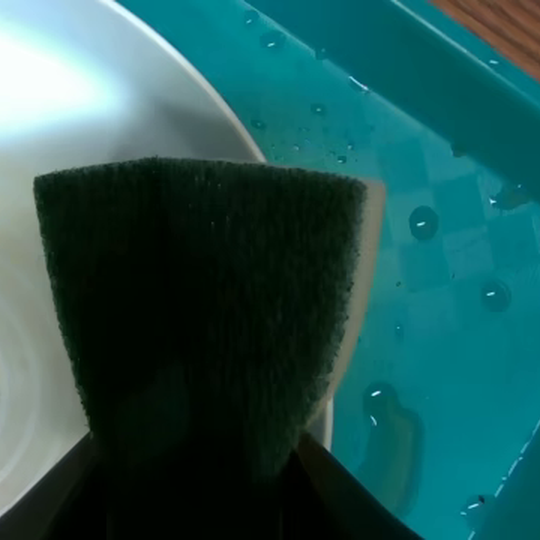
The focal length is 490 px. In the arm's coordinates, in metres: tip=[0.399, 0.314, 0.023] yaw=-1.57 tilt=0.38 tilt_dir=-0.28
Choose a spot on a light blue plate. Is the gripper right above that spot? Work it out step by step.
Light blue plate: at (507, 398)
Going straight down, the gripper lands at: (197, 446)
Gap right in the image ≈ 0.085 m
Gap up in the image ≈ -0.001 m
Image right, in the arm's axes = (cos(yaw), sin(yaw)) = (cos(-1.57), sin(-1.57)) = (0.001, -1.000)
Image up, in the arm's axes = (-sin(yaw), cos(yaw)) = (1.000, 0.001)
Move = gap right * image right + gap up * image up = 0.085 * (0.001, -1.000) + (-0.001) * (1.000, 0.001) = (-0.001, -0.085) m
New position = tip + move = (0.399, 0.314) + (-0.001, -0.085) = (0.398, 0.229) m
Length of the move = sqrt((-0.001)^2 + (-0.085)^2) = 0.085 m
Lined up (within 0.02 m)? 0.085 >= 0.02, so no
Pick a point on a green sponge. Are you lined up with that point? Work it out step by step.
Green sponge: at (194, 275)
Going straight down, the gripper lands at: (197, 446)
Gap right in the image ≈ -0.003 m
Gap up in the image ≈ 0.035 m
Image right, in the arm's axes = (cos(yaw), sin(yaw)) = (cos(-1.57), sin(-1.57)) = (0.001, -1.000)
Image up, in the arm's axes = (-sin(yaw), cos(yaw)) = (1.000, 0.001)
Move = gap right * image right + gap up * image up = -0.003 * (0.001, -1.000) + 0.035 * (1.000, 0.001) = (0.035, 0.003) m
New position = tip + move = (0.399, 0.314) + (0.035, 0.003) = (0.434, 0.317) m
Length of the move = sqrt(0.035^2 + 0.003^2) = 0.035 m
Lined up (within 0.02 m)? 0.035 >= 0.02, so no
